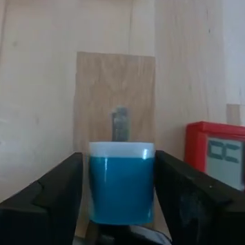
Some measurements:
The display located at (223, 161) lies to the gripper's right.
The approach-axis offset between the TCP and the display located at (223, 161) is 6 mm.
